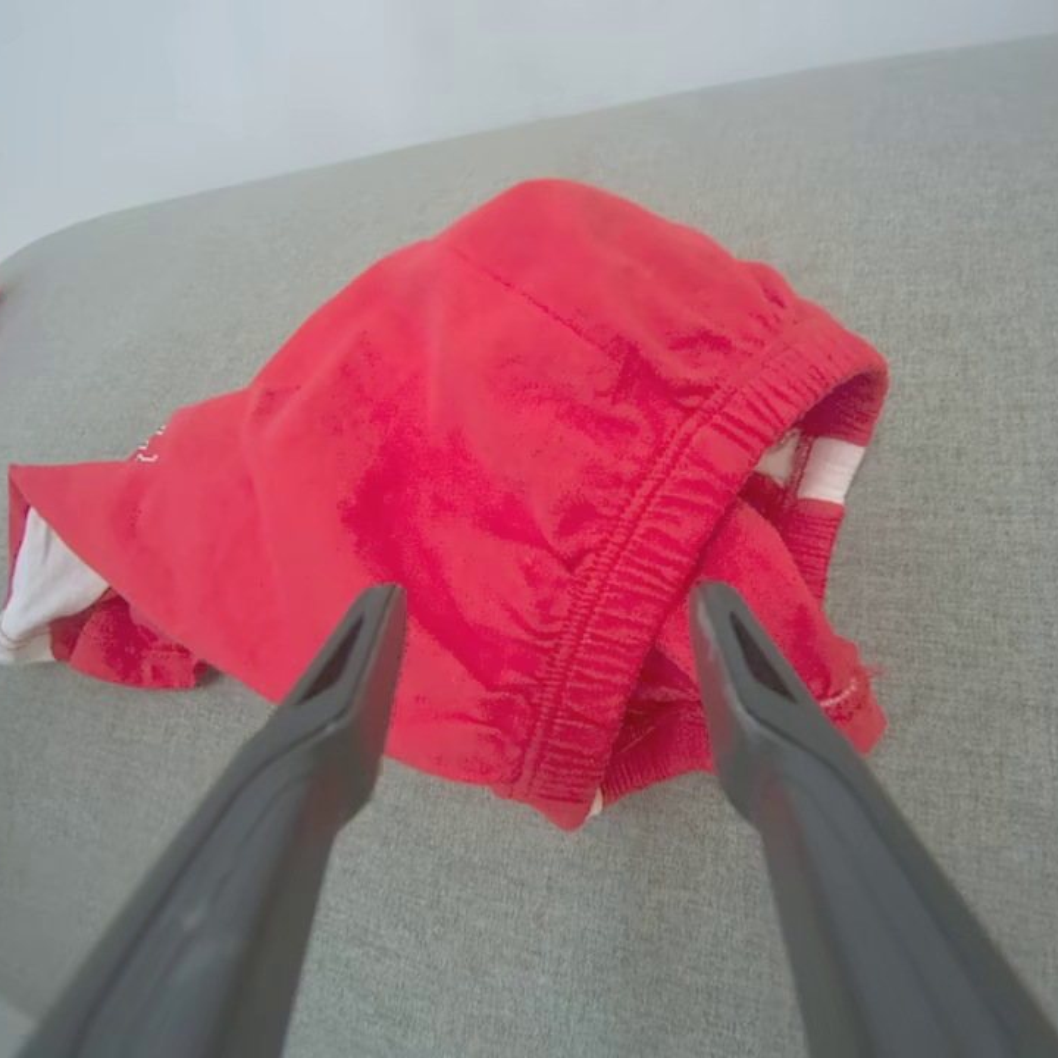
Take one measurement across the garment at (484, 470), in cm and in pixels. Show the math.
Real size ≈ 13.4 cm
Opposite edges: (400, 758), (568, 183)
Size in the image = √((568 − 400)² + (758 − 183)²) = 599 px
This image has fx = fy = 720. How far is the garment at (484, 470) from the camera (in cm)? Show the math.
Depth = focal length × real size / size in the image = 720 × 13.4 / 599 = 16.1 cm
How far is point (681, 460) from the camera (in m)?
0.145
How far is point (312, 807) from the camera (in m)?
0.076
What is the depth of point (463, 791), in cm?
19.9
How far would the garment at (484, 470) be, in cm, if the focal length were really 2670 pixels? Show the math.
Depth = focal length × real size / size in the image = 2670 × 13.4 / 599 = 59.7 cm
